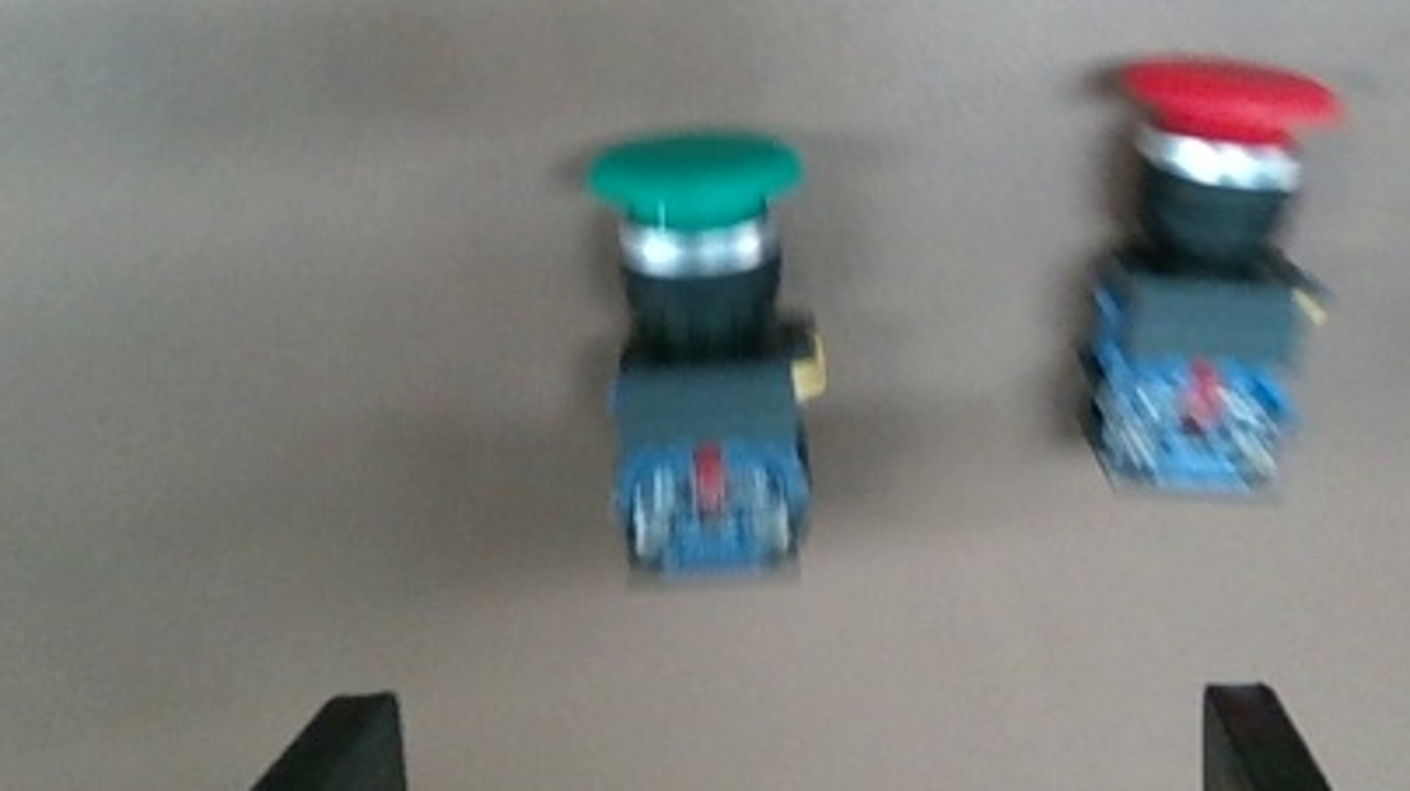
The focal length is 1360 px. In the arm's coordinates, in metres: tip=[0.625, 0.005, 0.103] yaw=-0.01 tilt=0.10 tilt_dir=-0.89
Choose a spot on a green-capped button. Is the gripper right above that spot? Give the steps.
Green-capped button: at (701, 355)
Going straight down, the gripper lands at: (800, 465)
Offset right in the picture ≈ -0.017 m
Offset up in the picture ≈ 0.019 m
Picture right, in the arm's axes = (cos(yaw), sin(yaw)) = (cos(-0.01), sin(-0.01)) = (1.000, -0.010)
Picture up, in the arm's axes = (-sin(yaw), cos(yaw)) = (0.010, 1.000)
Move = offset right × picture right + offset up × picture up = -0.017 × (1.000, -0.010) + 0.019 × (0.010, 1.000) = (-0.017, 0.019) m
New position = tip + move = (0.625, 0.005) + (-0.017, 0.019) = (0.608, 0.024) m
Distance to move = √((-0.017)² + 0.019²) = 0.025 m
Lined up (within 0.02 m)? 0.025 ≥ 0.02, so no
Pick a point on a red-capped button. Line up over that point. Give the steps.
Red-capped button: at (1208, 302)
Going straight down, the gripper lands at: (800, 465)
Offset right in the picture ≈ 0.074 m
Offset up in the picture ≈ 0.028 m
Picture right, in the arm's axes = (cos(yaw), sin(yaw)) = (cos(-0.01), sin(-0.01)) = (1.000, -0.010)
Picture up, in the arm's axes = (-sin(yaw), cos(yaw)) = (0.010, 1.000)
Move = offset right × picture right + offset up × picture up = 0.074 × (1.000, -0.010) + 0.028 × (0.010, 1.000) = (0.074, 0.027) m
New position = tip + move = (0.625, 0.005) + (0.074, 0.027) = (0.699, 0.032) m
Distance to move = √(0.074² + 0.027²) = 0.079 m
Lined up before moving (within 0.02 m)? 0.079 ≥ 0.02, so no
